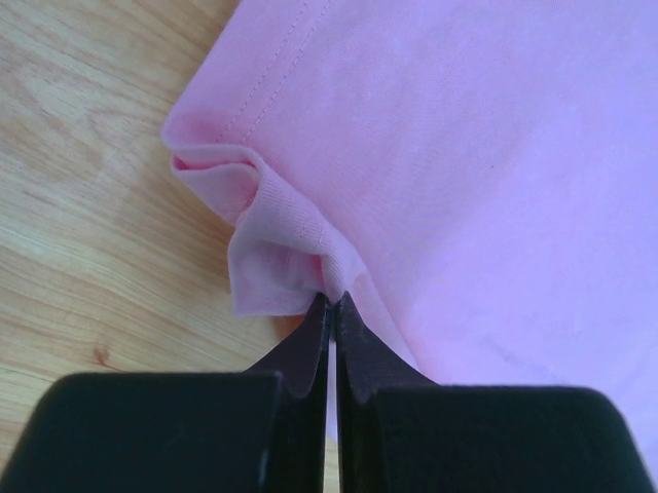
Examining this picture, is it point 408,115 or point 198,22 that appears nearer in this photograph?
point 198,22

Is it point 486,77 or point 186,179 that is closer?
point 186,179

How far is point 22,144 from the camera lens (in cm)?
11.4

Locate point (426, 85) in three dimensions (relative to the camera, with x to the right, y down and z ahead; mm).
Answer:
(33, -61, 148)

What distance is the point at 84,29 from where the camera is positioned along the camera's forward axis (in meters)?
0.11

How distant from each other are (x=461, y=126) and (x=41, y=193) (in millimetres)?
148

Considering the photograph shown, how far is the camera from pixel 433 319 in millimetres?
196

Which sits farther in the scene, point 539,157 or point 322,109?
point 539,157

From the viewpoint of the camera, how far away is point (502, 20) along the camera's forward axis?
0.15 m

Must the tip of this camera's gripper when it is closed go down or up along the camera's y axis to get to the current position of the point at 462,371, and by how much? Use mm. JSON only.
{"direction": "down", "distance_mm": 46}

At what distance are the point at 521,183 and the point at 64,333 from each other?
0.636ft

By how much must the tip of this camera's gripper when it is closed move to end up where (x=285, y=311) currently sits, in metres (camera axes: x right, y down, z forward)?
(-0.019, 0.004, 0.010)

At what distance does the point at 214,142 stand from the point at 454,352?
0.515 ft

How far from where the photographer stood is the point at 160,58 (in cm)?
11.7

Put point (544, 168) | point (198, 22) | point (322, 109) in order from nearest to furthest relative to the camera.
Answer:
1. point (198, 22)
2. point (322, 109)
3. point (544, 168)

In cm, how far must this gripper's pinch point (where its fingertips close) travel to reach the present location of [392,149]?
6.3

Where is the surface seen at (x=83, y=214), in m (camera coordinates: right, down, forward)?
(-0.080, -0.011, 0.126)

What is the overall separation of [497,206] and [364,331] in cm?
10.9

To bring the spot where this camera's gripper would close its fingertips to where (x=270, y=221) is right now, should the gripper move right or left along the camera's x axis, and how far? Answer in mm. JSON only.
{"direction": "left", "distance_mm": 20}

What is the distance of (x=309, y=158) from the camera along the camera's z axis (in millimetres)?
144

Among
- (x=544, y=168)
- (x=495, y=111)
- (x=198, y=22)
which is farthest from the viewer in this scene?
(x=544, y=168)

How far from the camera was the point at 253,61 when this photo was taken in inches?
4.96

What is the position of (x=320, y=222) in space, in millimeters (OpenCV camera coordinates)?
(-6, -9, 141)

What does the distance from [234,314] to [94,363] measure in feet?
0.18

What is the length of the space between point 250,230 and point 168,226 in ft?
0.09

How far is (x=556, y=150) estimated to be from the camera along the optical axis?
18.1 cm

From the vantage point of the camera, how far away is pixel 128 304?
0.14 m
